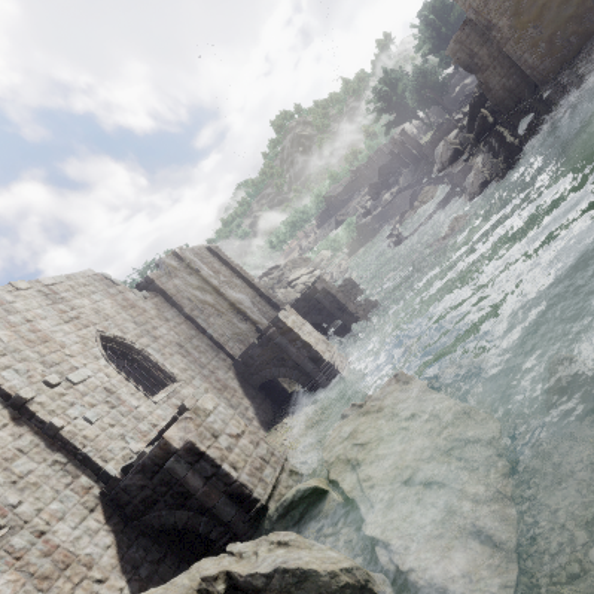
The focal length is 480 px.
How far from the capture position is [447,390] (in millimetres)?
10900

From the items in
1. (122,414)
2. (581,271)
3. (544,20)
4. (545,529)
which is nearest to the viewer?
(545,529)

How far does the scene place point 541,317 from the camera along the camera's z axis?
11.1m

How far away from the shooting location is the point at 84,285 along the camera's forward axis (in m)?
19.4

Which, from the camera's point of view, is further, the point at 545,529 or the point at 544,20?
the point at 544,20

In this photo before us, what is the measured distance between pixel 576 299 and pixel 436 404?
14.8 feet

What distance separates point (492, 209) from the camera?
25334mm

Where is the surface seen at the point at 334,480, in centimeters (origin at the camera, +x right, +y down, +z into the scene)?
(92, 417, 1081)

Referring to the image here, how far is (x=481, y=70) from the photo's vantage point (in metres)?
33.5

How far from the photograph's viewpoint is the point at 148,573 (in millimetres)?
11757

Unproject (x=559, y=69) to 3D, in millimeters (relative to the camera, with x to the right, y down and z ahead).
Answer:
(16384, -14166, 27751)

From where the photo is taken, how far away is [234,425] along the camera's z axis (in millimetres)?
13203

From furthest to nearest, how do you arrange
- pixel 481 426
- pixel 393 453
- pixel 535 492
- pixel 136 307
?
pixel 136 307 → pixel 393 453 → pixel 481 426 → pixel 535 492

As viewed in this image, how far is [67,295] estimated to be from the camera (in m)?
18.2

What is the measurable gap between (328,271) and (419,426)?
57335 mm

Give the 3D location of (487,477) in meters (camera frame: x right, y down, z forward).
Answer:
(3.12, 2.92, 7.38)

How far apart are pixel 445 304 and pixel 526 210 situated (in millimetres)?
6369

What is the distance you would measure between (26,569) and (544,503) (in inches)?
393

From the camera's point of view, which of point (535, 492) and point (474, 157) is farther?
point (474, 157)

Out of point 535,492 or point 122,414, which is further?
point 122,414

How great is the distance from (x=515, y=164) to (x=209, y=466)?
24.6 metres

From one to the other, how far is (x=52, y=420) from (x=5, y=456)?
127 centimetres

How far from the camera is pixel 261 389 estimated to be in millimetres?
22401
